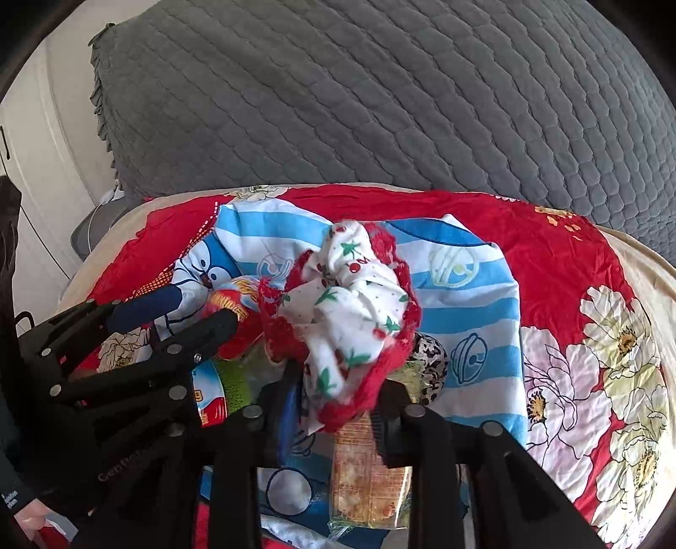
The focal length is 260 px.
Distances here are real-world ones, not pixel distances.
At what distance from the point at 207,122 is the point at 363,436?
0.546 meters

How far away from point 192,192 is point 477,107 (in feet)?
1.920

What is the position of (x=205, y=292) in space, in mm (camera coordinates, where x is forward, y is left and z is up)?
(224, 123, 3)

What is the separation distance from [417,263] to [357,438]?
4.85 inches

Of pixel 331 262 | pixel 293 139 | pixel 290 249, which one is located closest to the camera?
pixel 331 262

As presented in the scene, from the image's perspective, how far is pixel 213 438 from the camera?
0.206 ft

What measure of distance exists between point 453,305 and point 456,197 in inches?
7.62

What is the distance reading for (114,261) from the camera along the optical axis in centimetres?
32.4

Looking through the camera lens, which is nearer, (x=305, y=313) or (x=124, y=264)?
(x=305, y=313)

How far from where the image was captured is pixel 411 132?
34.0 cm

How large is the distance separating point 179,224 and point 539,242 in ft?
1.660

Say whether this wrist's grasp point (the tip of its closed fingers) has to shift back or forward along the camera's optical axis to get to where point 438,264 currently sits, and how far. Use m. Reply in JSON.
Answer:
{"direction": "forward", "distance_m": 0.043}

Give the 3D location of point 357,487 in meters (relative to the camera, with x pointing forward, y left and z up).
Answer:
(0.098, -0.010, -0.092)

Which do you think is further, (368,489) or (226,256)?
(226,256)

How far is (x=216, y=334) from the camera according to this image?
0.122m

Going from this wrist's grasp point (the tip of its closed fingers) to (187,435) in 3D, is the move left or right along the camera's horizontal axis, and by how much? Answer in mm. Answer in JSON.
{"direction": "left", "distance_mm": 45}

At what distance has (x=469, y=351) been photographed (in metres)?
0.167

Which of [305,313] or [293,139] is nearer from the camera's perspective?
[305,313]

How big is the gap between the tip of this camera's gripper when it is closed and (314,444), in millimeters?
78

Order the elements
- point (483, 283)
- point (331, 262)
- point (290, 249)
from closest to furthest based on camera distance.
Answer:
point (331, 262) → point (483, 283) → point (290, 249)

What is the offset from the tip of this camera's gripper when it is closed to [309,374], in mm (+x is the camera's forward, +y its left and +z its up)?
(-36, 11, 7)

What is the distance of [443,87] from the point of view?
0.274m

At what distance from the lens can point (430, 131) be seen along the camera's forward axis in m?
0.331

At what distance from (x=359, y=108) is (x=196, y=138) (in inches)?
12.86

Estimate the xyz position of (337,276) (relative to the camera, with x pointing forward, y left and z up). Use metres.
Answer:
(0.115, -0.001, 0.008)

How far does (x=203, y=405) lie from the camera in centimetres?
14.0

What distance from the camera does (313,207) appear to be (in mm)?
332
